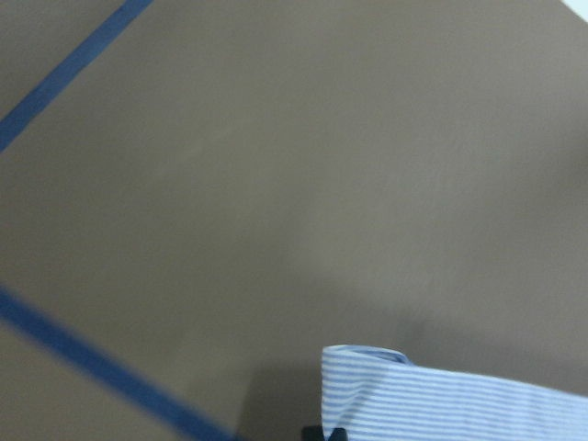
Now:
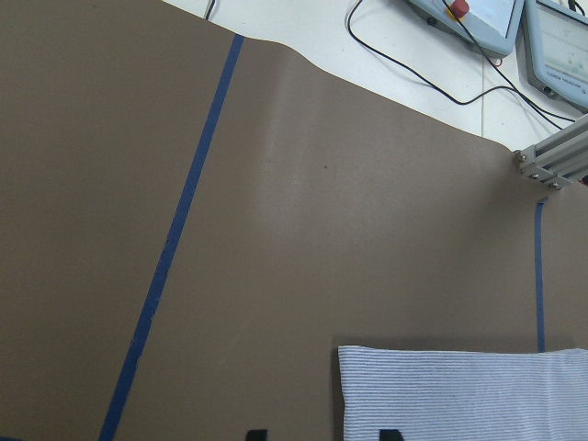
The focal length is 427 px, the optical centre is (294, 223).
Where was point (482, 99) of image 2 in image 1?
out of view
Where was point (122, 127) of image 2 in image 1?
out of view
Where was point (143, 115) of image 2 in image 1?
out of view
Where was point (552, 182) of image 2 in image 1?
out of view
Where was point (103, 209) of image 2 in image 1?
out of view
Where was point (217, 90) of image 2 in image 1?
out of view
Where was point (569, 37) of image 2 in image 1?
out of view
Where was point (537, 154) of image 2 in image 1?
out of view
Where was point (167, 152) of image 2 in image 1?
out of view
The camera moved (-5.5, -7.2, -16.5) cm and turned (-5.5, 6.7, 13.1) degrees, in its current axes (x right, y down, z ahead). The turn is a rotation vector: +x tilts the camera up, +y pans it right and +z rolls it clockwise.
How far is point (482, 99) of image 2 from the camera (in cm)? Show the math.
Same point in image 1: out of view, so can't triangulate
Depth ≈ 71.5 cm
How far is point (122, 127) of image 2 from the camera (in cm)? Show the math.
Same point in image 1: out of view, so can't triangulate
Depth ≈ 37.1 cm
